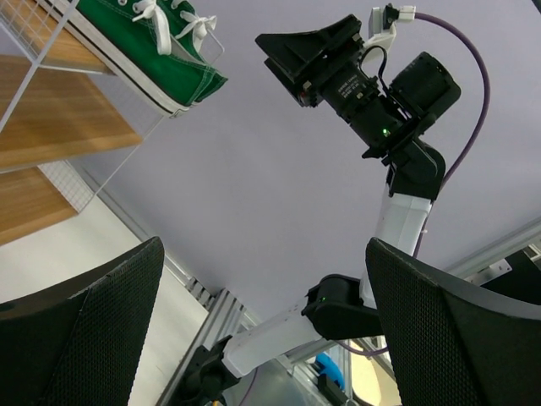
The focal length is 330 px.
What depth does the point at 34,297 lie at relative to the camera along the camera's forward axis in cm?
8.3

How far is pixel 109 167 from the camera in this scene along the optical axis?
34.59 inches

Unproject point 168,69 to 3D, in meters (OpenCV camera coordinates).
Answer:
(-0.115, -0.151, 0.368)

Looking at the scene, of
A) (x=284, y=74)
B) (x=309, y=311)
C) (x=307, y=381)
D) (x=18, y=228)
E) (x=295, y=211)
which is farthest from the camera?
(x=307, y=381)

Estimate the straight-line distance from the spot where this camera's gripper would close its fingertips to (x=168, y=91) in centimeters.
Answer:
29.1

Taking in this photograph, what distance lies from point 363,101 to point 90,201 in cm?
66.6

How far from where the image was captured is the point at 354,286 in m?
0.530

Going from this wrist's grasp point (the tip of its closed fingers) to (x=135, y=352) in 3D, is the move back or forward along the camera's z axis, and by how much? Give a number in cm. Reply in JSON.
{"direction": "back", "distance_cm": 3.3}

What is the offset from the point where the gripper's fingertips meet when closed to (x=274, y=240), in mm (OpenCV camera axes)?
(11, 75, 720)

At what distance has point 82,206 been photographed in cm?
74.2

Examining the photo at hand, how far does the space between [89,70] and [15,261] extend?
41.3 centimetres

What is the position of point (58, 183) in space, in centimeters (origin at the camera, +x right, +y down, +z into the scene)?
(-47.0, -4.6, 72.6)

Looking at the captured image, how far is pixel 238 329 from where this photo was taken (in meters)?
0.892

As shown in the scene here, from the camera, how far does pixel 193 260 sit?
3.069ft

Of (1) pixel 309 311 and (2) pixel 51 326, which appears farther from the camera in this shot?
(1) pixel 309 311

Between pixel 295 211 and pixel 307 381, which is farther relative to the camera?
pixel 307 381

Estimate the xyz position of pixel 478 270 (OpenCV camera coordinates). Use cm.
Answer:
(50.1, 15.8, 79.3)

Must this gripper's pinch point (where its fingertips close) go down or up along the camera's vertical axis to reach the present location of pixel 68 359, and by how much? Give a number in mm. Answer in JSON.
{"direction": "down", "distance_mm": 18}

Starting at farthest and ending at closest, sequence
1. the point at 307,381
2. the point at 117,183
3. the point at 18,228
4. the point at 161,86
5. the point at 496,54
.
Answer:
the point at 307,381 > the point at 117,183 > the point at 496,54 > the point at 18,228 > the point at 161,86

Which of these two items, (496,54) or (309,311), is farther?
(496,54)

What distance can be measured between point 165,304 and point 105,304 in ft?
2.378

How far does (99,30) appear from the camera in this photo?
344 millimetres

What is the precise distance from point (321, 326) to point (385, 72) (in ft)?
1.686

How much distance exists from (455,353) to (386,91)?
0.379m

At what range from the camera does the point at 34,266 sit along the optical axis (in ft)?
1.926

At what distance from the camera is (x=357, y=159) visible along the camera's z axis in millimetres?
757

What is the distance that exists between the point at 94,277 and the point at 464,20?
769mm
